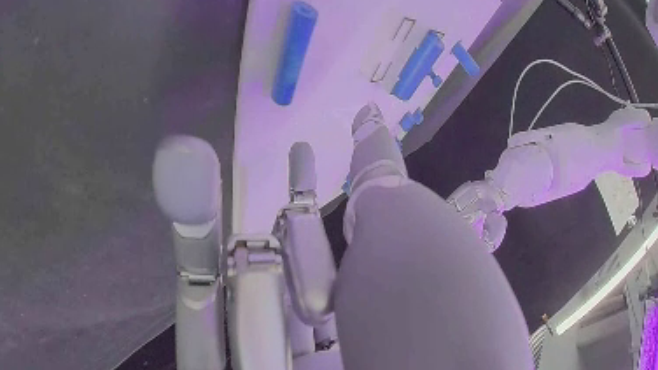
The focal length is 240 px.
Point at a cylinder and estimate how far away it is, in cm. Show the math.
Pixel: (296, 49)
Endpoints: (277, 104), (306, 3)
Span in the image = sqrt((306 - 277)^2 + (104 - 3)^2) = 105 px
Actual span: about 4.9 cm
Depth = focal length * actual span / span in the image = 240 * 4.9 / 105 = 11.2 cm
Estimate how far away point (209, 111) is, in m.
0.12
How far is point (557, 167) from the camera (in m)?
0.32
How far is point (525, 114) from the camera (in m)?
0.64
